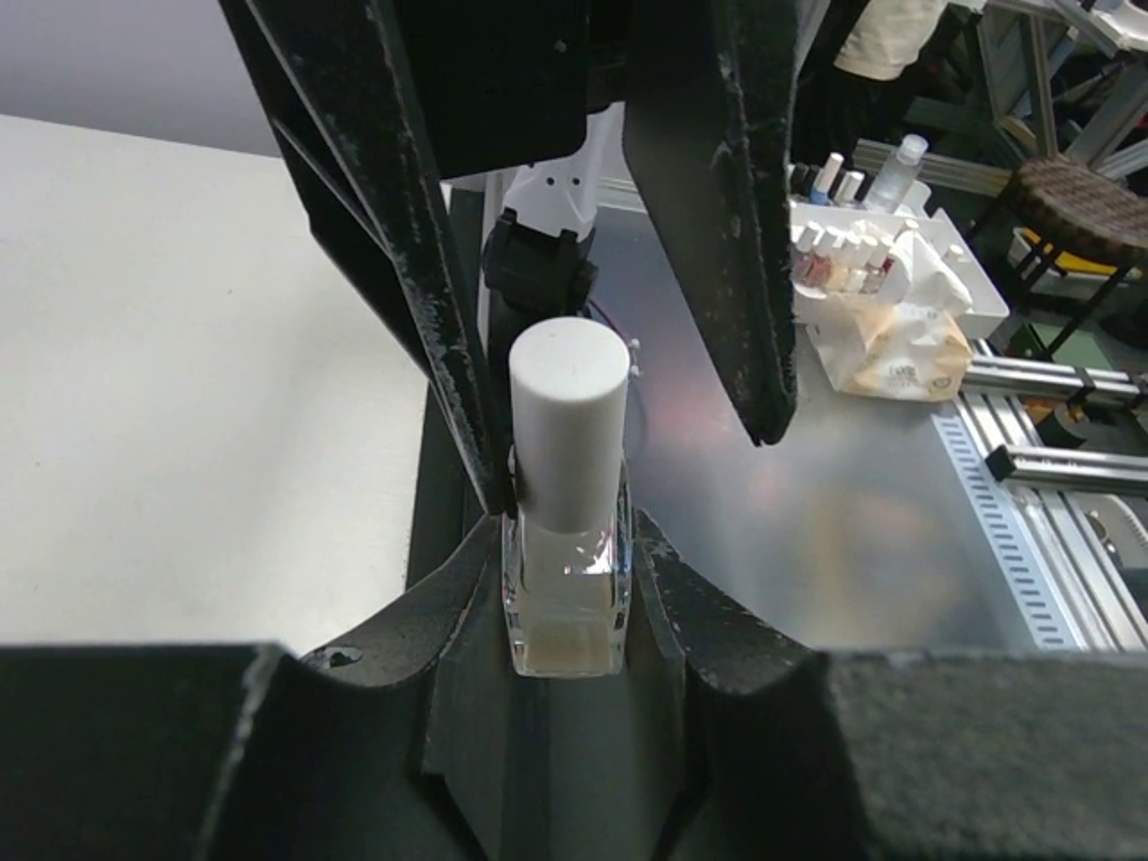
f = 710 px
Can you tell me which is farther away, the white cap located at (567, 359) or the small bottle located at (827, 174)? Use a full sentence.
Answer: From the camera's viewpoint, the farther of the white cap located at (567, 359) and the small bottle located at (827, 174) is the small bottle.
